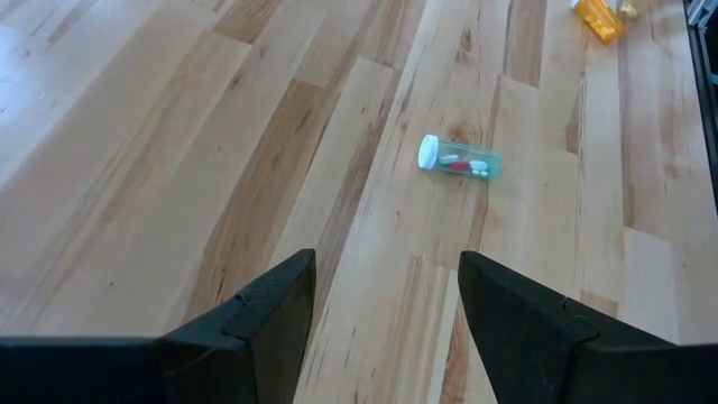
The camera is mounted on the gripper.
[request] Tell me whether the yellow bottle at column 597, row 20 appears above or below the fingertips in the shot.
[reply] above
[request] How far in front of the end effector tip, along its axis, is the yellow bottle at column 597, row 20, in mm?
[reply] approx. 348 mm
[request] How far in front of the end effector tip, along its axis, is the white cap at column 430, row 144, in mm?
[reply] approx. 184 mm
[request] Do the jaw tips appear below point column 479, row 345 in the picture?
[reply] no
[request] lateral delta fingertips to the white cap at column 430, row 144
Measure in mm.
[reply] right: 42 mm
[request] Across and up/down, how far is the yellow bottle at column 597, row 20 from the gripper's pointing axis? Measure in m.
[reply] right: 0.250 m, up: 0.112 m
